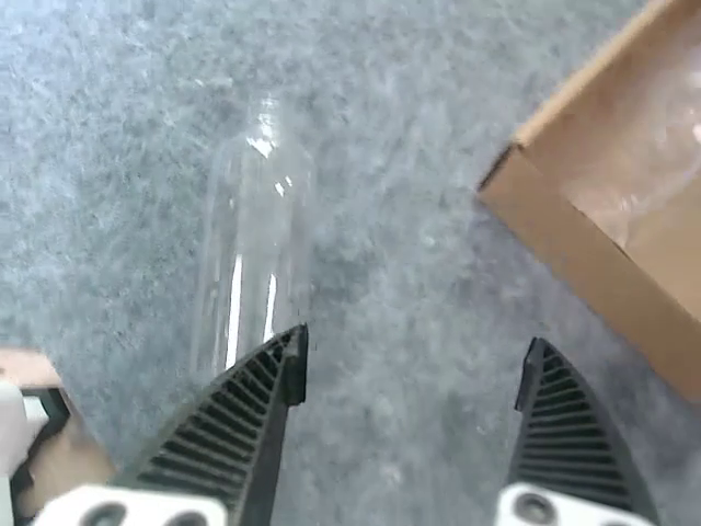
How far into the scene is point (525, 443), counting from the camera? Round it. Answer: The distance from the camera to point (525, 443) is 0.09 m.
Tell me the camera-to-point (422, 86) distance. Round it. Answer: Looking through the camera, point (422, 86) is about 0.25 m away.
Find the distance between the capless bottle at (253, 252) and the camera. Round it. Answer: Along the camera's viewing axis, the capless bottle at (253, 252) is 0.23 m out.
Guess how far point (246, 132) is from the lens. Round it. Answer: In this image, the depth of point (246, 132) is roughly 0.24 m.
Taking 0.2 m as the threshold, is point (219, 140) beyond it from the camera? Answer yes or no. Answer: yes
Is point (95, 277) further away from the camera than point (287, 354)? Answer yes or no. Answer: yes
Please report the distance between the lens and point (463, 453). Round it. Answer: The depth of point (463, 453) is 0.20 m.
